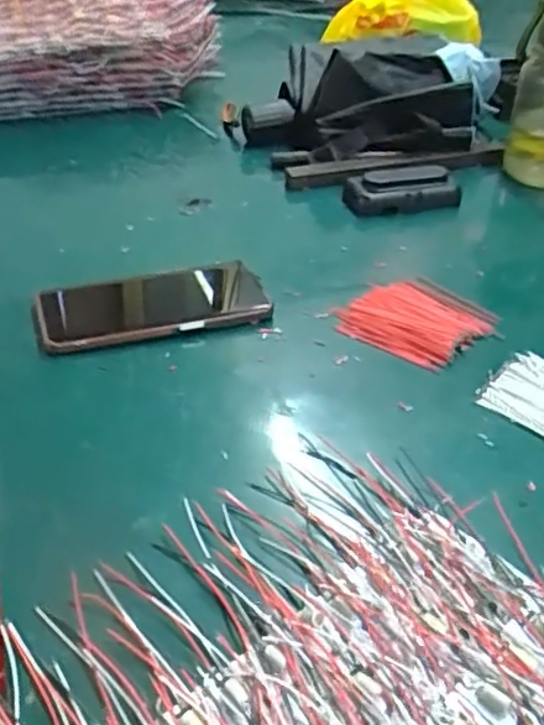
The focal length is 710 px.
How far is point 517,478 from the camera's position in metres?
0.401

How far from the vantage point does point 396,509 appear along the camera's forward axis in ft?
1.233

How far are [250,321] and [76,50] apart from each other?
0.467 m

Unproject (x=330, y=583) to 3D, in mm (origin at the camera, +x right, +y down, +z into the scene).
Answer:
(29, 109, 341)

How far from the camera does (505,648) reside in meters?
0.301

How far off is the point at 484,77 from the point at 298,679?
0.669 m

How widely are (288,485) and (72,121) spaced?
612 millimetres

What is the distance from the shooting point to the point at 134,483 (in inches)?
15.75

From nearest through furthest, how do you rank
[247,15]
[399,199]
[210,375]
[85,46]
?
[210,375], [399,199], [85,46], [247,15]

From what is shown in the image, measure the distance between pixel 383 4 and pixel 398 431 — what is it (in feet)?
2.093

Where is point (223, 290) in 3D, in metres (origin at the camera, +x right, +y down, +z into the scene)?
(-0.038, -0.055, 0.560)

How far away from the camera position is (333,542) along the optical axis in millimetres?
363

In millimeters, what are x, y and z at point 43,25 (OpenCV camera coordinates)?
(-261, -383, 860)

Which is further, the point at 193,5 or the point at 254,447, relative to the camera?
the point at 193,5

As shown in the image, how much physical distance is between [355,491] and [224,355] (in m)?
0.159

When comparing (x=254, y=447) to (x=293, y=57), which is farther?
(x=293, y=57)

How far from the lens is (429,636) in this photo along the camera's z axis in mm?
312

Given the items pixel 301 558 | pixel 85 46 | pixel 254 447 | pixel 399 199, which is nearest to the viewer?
pixel 301 558

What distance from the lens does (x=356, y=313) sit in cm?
52.8

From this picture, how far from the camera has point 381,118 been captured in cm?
71.9

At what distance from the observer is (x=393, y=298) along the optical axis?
53.4 cm

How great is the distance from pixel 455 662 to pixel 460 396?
19.9 cm

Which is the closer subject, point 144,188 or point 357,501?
point 357,501
